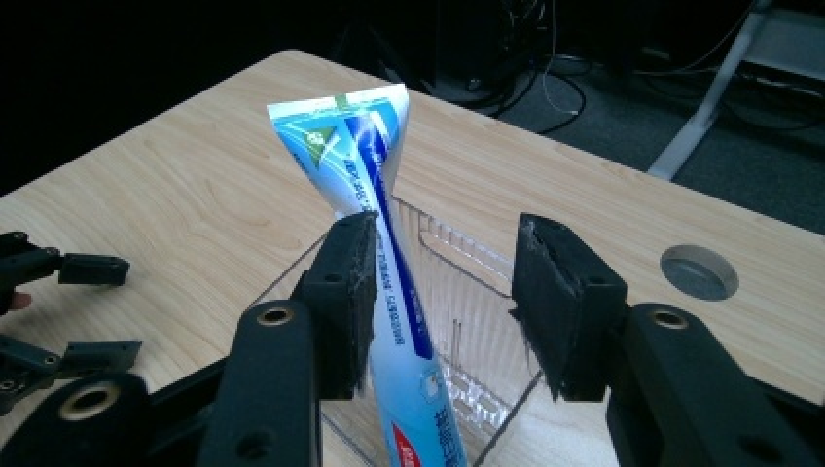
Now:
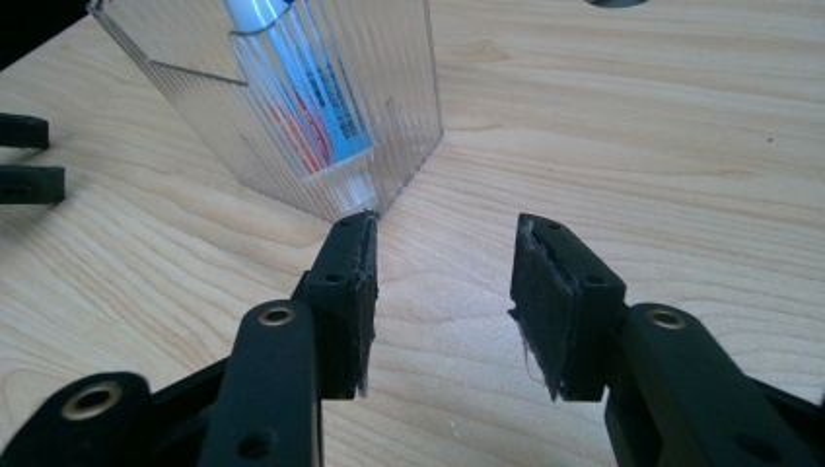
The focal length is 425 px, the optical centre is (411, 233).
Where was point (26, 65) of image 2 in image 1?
[110, 156]
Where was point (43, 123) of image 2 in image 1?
[125, 264]
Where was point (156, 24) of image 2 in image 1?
hidden
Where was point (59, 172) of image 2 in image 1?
[137, 346]
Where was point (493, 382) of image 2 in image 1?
out of view
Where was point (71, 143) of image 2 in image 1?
[143, 283]
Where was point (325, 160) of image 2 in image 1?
out of view
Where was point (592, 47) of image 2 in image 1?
hidden
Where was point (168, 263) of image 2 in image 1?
out of view
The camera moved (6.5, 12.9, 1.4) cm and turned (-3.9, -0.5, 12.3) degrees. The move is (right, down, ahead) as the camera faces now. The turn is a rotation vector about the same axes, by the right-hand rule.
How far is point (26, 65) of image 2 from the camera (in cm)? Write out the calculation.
Match in image 1: (110, 156)
Lens distortion: small
Corrected for the turn = (110, 156) rotated by (3.9, 0.5, -12.3) degrees = (100, 193)
Parallax in y = 193 - 65 = 128 px
Pixels from centre = 193 - 233 = -40 px
Depth = (focal length * move down - pixels from centre * move ahead) / parallax = (425 * 12.9 - (-40) * 1.4) / 128 = (5482.5 - (-56)) / 128 = 5538.5 / 128 = 43.3 cm
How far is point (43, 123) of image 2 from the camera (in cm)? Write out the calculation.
Match in image 1: (125, 264)
Lens distortion: small
Corrected for the turn = (125, 264) rotated by (3.9, 0.5, -12.3) degrees = (142, 294)
Parallax in y = 294 - 123 = 171 px
Pixels from centre = 294 - 233 = 61 px
Depth = (focal length * move down - pixels from centre * move ahead) / parallax = (425 * 12.9 - 61 * 1.4) / 171 = (5482.5 - 85.4) / 171 = 5397.1 / 171 = 31.6 cm
